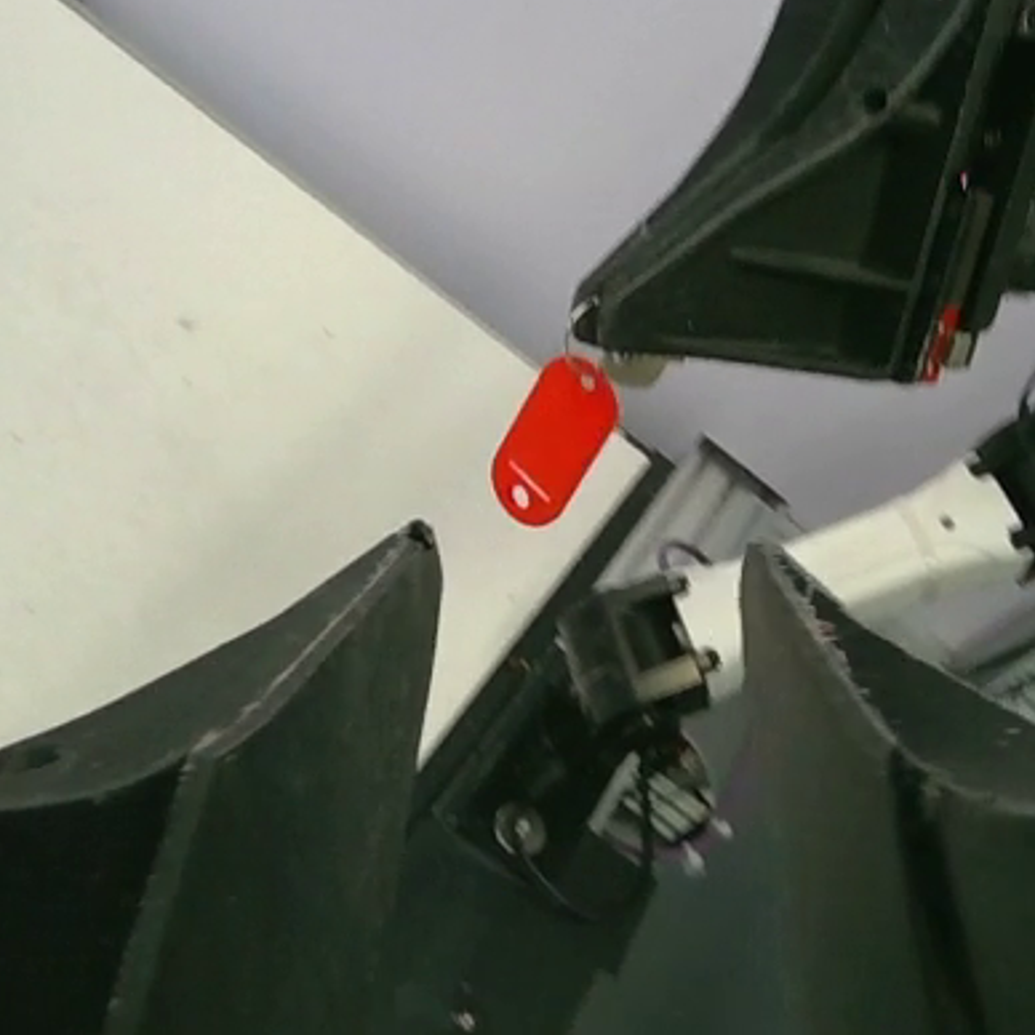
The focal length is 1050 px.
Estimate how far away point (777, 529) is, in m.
0.874
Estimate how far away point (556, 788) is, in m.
0.638
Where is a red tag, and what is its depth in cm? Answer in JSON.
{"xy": [561, 428], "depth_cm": 23.9}
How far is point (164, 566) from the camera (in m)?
0.620
